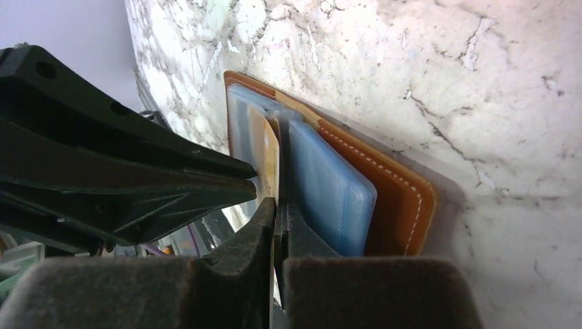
Q1. Is the card holder at 407,203 less than 10 centimetres from where the fingers end? Reply YES or NO.
A1. YES

